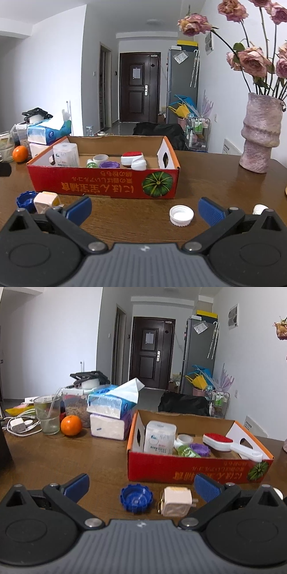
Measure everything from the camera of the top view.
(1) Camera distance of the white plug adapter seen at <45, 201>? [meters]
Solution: about 0.233 meters
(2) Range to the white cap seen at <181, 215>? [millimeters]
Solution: about 252 millimeters
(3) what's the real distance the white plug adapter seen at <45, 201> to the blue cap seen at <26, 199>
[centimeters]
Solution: about 9.2 centimeters
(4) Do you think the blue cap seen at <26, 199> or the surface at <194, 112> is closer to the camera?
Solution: the blue cap seen at <26, 199>
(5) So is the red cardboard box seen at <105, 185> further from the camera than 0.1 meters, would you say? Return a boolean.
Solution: true
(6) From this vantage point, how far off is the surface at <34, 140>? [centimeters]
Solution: about 44.7 centimeters
